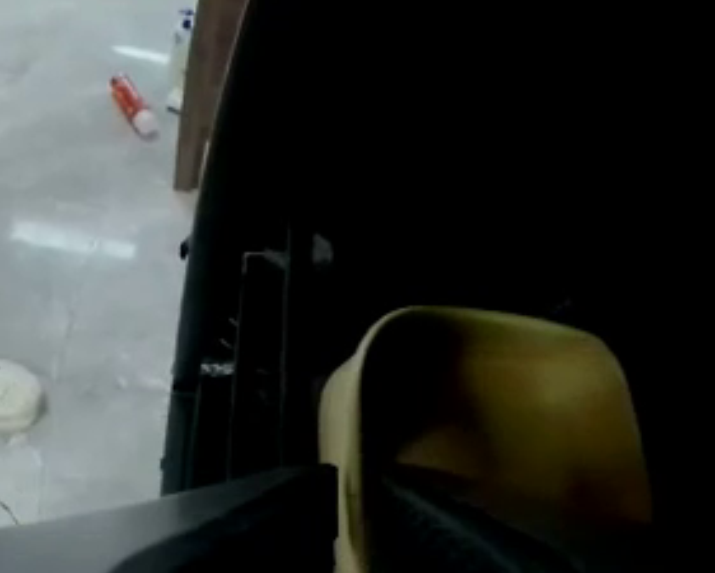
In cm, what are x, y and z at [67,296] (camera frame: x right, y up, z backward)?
(-63.3, -2.5, -72.7)

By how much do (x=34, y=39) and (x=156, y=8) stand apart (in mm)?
492

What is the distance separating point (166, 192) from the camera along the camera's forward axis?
933 mm

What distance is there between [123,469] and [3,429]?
250 millimetres

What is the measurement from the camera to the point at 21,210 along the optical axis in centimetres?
74.1

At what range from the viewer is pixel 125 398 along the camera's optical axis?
0.708 m

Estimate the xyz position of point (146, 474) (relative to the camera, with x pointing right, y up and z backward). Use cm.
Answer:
(-41.4, -37.4, -66.5)

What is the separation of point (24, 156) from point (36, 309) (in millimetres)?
442

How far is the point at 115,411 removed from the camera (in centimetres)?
68.9

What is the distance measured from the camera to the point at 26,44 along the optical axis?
91.8 cm

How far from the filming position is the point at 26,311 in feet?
2.203

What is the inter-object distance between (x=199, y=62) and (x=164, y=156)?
16.76 inches

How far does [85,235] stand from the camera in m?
0.794

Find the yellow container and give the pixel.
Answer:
(507,429)

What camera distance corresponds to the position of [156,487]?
66.4 cm
